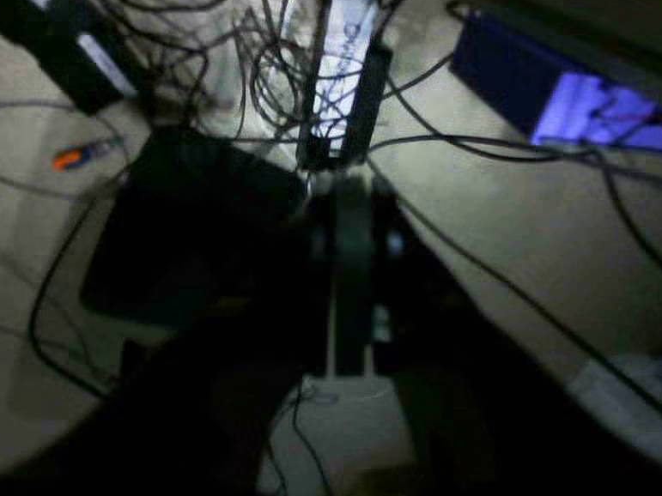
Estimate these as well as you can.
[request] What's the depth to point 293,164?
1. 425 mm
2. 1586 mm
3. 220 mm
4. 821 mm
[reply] 4
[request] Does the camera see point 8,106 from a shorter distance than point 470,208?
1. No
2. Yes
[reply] 2
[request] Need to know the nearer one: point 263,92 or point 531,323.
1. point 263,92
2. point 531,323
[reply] 1
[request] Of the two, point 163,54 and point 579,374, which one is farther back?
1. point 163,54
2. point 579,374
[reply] 2
